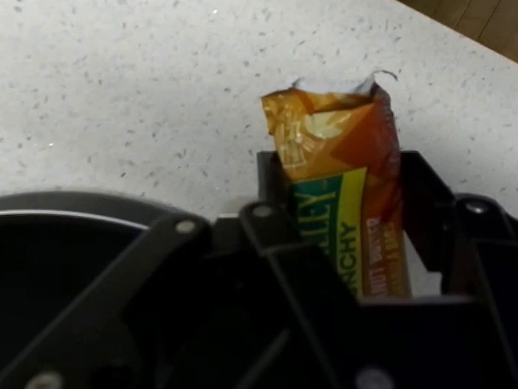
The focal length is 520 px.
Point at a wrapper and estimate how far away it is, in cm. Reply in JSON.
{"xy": [348, 146], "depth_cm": 15.3}
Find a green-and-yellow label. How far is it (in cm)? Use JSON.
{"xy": [331, 213], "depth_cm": 15.4}
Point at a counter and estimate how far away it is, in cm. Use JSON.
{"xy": [71, 57], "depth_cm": 24.0}
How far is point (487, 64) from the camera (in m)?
0.26
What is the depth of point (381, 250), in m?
0.16
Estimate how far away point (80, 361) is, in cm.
8.1
